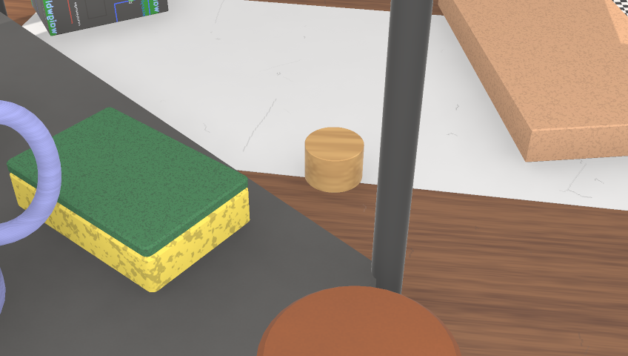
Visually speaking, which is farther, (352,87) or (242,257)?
(352,87)

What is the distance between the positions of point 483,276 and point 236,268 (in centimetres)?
12.4

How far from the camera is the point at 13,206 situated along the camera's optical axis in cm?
40.4

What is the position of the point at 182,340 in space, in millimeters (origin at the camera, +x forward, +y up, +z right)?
(333, -70, -56)

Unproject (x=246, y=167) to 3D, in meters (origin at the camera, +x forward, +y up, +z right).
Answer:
(0.460, 0.006, -0.040)

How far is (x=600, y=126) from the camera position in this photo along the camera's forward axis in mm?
456

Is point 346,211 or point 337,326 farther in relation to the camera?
point 346,211

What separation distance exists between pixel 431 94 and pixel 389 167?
0.217 m

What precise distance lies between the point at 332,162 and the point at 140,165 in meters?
0.105

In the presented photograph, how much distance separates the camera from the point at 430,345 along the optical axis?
211 millimetres

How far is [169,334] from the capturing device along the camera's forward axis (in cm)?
33.6

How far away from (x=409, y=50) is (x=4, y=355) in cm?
20.9

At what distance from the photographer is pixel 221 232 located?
0.377m

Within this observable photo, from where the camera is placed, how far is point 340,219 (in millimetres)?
423

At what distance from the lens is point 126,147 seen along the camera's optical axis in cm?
39.6

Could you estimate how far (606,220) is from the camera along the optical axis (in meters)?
0.425

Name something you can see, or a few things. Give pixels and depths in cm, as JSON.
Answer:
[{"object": "sponge", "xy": [137, 196], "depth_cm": 36.5}]

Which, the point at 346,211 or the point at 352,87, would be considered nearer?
the point at 346,211
